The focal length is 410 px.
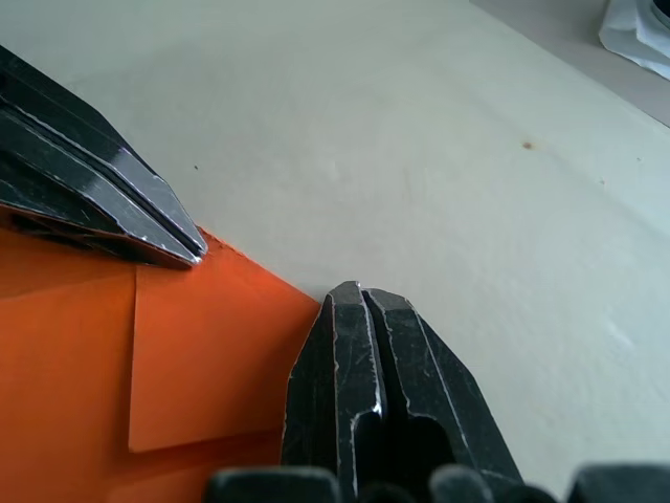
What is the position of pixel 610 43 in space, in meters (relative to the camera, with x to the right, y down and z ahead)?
(0.119, -0.089, 0.175)

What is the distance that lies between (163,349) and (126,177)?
4.0 centimetres

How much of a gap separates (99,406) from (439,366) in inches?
2.68

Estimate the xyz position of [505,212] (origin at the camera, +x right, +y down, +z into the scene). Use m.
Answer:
(0.053, -0.011, 0.126)

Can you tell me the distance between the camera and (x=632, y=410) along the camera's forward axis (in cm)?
9.6

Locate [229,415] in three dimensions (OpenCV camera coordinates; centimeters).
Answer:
(-2.2, 3.4, 8.4)

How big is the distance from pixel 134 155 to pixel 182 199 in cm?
2.3

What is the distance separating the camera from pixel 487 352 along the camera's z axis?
0.101 metres

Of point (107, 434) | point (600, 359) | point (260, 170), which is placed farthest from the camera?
point (260, 170)

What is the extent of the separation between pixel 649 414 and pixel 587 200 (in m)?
0.067

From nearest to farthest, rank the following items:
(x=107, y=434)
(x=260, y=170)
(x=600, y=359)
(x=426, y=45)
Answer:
(x=107, y=434) < (x=600, y=359) < (x=260, y=170) < (x=426, y=45)

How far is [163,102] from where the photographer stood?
13.6cm

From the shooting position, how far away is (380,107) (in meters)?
0.145

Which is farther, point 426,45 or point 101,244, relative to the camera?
point 426,45

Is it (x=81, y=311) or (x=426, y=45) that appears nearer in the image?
(x=81, y=311)

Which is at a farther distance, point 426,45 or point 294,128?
point 426,45

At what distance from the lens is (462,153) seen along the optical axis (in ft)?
0.453

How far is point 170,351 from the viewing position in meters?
0.091

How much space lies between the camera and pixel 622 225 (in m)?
0.128

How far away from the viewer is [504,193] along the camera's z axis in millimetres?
131

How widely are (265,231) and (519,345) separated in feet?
0.242

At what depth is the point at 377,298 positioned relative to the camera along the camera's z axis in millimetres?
86
